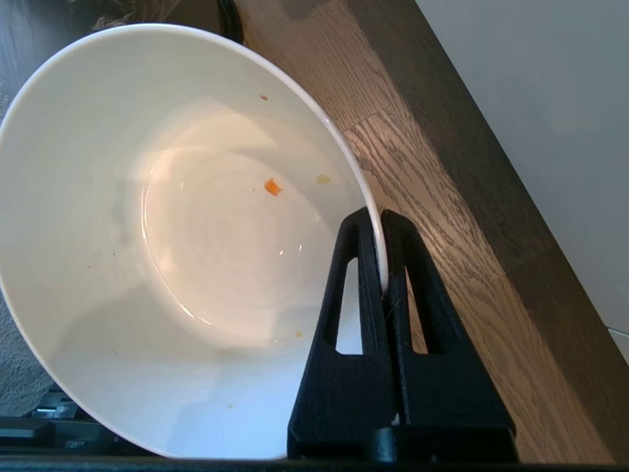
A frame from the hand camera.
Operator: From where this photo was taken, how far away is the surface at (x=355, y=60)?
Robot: The surface at (x=355, y=60) sits about 648 mm away.
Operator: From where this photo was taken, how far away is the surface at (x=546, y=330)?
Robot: The surface at (x=546, y=330) sits about 624 mm away.
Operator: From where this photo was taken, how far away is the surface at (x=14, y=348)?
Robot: The surface at (x=14, y=348) sits about 652 mm away.
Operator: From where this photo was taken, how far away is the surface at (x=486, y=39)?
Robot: The surface at (x=486, y=39) sits about 431 mm away.
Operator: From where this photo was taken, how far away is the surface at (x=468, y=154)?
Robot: The surface at (x=468, y=154) sits about 634 mm away.
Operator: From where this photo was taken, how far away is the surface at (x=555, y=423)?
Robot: The surface at (x=555, y=423) sits about 622 mm away.
